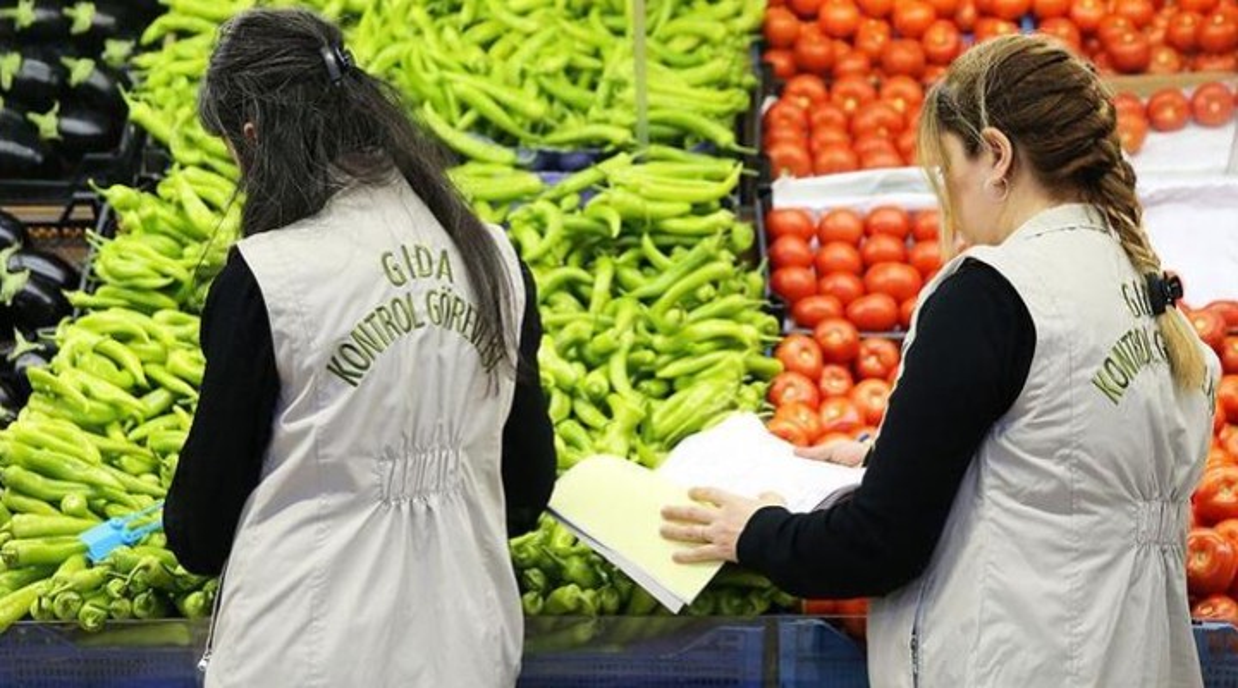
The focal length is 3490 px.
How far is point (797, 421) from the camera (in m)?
7.879
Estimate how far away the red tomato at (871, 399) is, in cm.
842.2
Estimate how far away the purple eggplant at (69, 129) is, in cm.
1023.4
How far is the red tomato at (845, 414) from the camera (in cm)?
807.0
